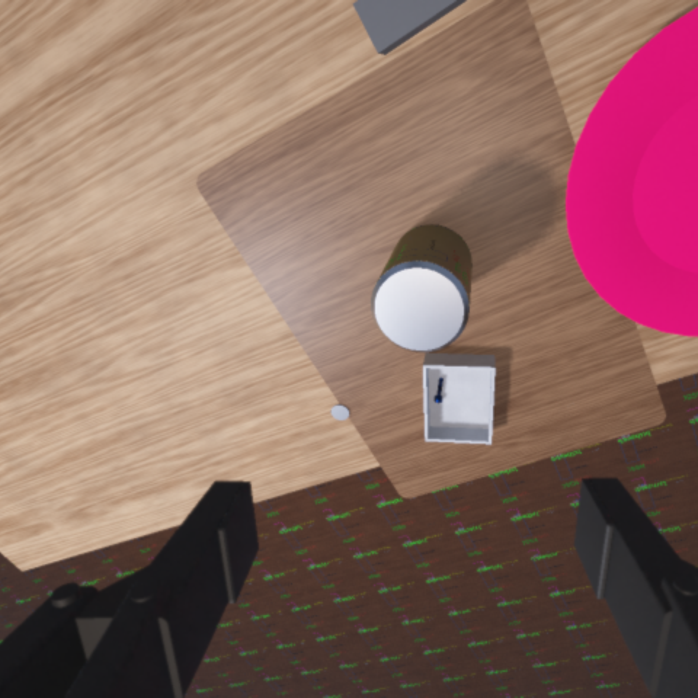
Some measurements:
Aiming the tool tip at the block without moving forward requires 1.0 cm left and 19.6 cm up.
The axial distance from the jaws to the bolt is 36.0 cm.
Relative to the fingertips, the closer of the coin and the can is the can.
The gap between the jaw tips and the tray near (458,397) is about 39.0 cm.
